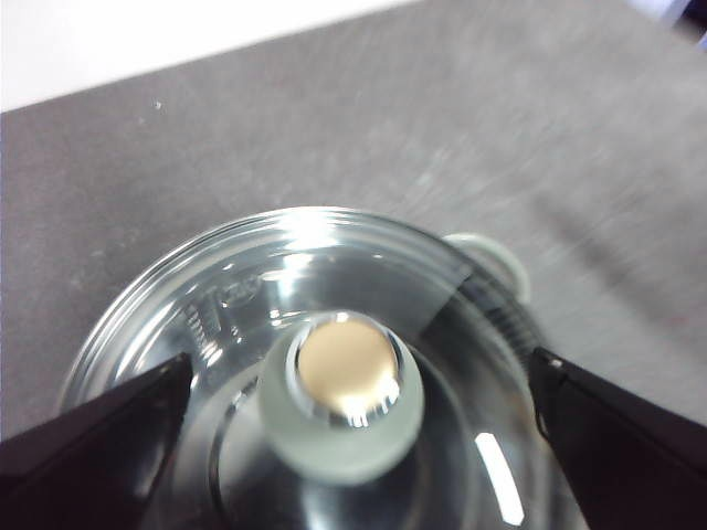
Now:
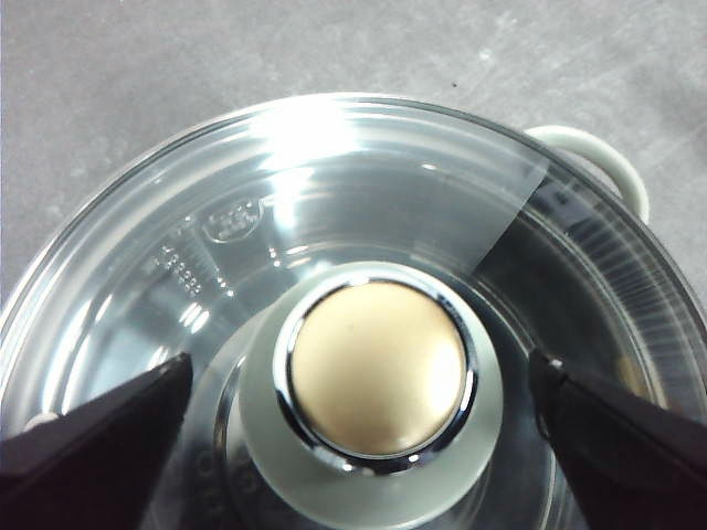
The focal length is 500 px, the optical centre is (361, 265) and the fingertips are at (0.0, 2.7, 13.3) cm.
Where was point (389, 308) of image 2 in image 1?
[356, 335]
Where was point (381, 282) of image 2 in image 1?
[352, 321]
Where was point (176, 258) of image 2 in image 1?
[196, 316]
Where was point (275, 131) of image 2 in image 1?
[274, 231]
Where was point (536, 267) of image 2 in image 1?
[467, 338]
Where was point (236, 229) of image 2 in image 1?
[240, 296]
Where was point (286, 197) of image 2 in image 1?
[279, 275]
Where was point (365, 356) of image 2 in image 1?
[342, 361]
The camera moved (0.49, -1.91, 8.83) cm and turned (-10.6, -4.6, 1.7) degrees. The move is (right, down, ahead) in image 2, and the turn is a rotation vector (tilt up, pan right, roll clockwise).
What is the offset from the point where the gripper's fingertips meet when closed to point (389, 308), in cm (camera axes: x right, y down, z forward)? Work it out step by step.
In image 1: (356, 335)
Lens distortion: small
Corrected for the turn = (356, 335) rotated by (10.6, 4.6, -1.7) degrees = (397, 242)
Shift in y = 242 − 308 = -66 px
Pixels from centre = 242 − 265 = -23 px
Depth = (focal length × move down − pixels from centre × move ahead) / shift = (500 × (-1.91) − (-23) × 8.83) / (-66) = (-955 − (-203.09)) / (-66) = -751.91 / (-66) = 11.4 cm
Right of the camera = (x − centre x) × depth / focal length = (389 − 361) × 11.4 / 500 = 0.6 cm
Down from the camera = (y − centre y) × depth / focal length = (308 − 265) × 11.4 / 500 = 1.0 cm
From the fingertips = (right, down, depth) − fingertips = (0.6, 1.0, 11.4) − (0.0, 2.7, 13.3) = (0.6, -1.7, -1.9) cm
Between the fingers? no
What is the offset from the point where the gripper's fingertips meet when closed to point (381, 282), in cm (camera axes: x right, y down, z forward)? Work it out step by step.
In image 1: (352, 321)
Lens distortion: small
Corrected for the turn = (352, 321) rotated by (10.6, 4.6, -1.7) degrees = (393, 228)
Shift in y = 228 − 282 = -54 px
Pixels from centre = 228 − 265 = -37 px
Depth = (focal length × move down − pixels from centre × move ahead) / shift = (500 × (-1.91) − (-37) × 8.83) / (-54) = (-955 − (-326.71)) / (-54) = -628.29 / (-54) = 11.6 cm
Right of the camera = (x − centre x) × depth / focal length = (381 − 361) × 11.6 / 500 = 0.5 cm
Down from the camera = (y − centre y) × depth / focal length = (282 − 265) × 11.6 / 500 = 0.4 cm
From the fingertips = (right, down, depth) − fingertips = (0.5, 0.4, 11.6) − (0.0, 2.7, 13.3) = (0.5, -2.3, -1.7) cm
Between the fingers? no
